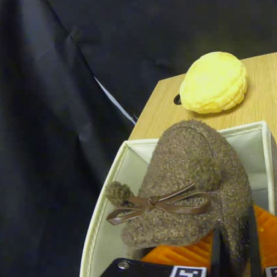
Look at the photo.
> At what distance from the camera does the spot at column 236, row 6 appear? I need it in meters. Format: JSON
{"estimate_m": 0.50}
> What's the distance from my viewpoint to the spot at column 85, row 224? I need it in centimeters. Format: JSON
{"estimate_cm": 84}
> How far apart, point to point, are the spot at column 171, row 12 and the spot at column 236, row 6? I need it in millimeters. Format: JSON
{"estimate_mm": 218}
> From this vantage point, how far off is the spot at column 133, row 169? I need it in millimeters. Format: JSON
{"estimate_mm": 301}
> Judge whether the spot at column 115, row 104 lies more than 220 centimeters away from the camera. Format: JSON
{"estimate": false}
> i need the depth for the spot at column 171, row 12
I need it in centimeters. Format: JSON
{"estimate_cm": 62}
